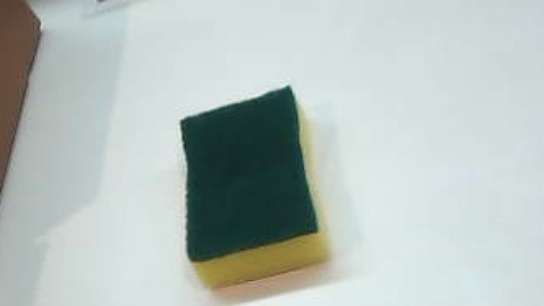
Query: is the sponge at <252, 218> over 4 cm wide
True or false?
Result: true
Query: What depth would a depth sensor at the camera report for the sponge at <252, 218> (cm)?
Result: approximately 38.1 cm
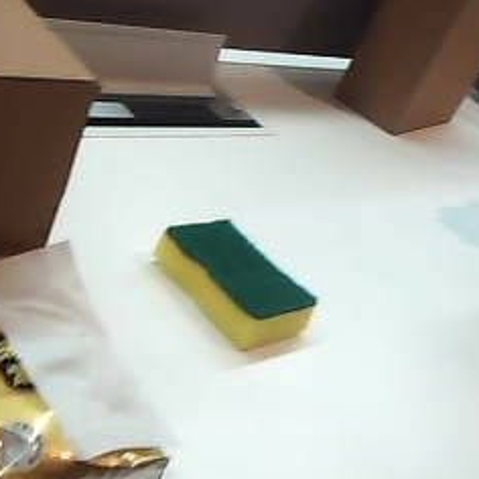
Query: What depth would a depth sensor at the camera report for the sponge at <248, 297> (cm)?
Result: approximately 62.5 cm
